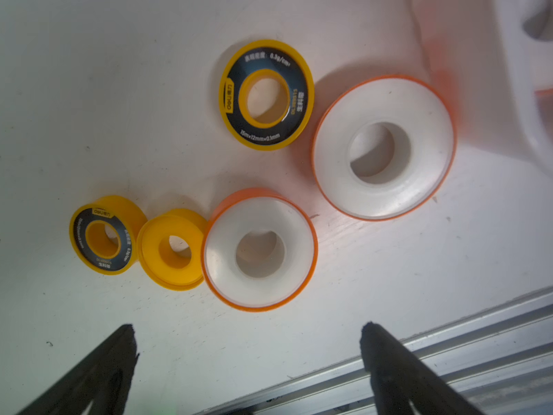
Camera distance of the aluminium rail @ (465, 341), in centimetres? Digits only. 18.9
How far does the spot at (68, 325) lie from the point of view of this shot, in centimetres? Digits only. 20.9
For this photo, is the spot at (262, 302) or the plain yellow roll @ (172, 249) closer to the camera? spot at (262, 302)
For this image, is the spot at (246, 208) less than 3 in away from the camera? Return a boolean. False
